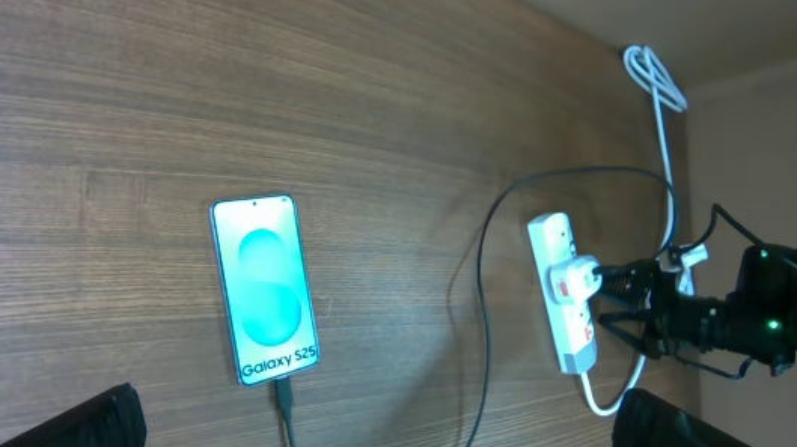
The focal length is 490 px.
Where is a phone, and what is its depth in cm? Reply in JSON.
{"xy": [270, 313], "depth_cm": 38.7}
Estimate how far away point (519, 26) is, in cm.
61.2
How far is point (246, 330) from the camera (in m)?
0.376
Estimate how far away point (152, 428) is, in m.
0.338
